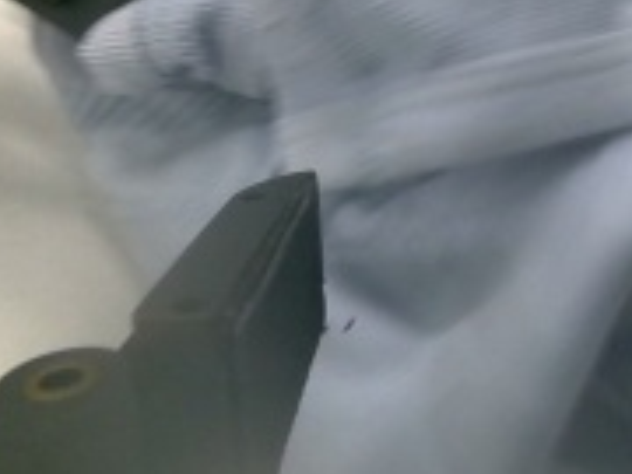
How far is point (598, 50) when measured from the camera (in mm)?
120

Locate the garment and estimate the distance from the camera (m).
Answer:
(577, 107), 0.118 m

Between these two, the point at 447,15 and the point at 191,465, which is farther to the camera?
the point at 447,15

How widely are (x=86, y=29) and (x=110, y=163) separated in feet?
0.107

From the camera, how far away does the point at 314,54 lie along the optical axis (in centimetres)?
15.0

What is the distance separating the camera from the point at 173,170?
187 mm

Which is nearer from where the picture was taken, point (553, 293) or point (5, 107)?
point (553, 293)

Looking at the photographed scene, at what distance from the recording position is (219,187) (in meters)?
0.180

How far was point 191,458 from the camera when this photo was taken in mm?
75

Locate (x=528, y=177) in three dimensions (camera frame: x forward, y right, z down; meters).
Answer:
(0.124, 0.036, -0.010)

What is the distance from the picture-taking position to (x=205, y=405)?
0.073 meters

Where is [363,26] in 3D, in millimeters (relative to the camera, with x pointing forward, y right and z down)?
(146, 9, -41)

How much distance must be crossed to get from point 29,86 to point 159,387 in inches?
8.71

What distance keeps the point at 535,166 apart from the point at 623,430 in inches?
2.47

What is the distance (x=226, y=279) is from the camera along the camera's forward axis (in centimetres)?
7.7

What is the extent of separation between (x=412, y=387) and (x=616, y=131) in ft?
0.183

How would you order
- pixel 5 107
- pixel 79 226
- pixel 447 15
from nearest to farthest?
pixel 447 15 < pixel 79 226 < pixel 5 107

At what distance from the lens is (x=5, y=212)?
0.237 meters
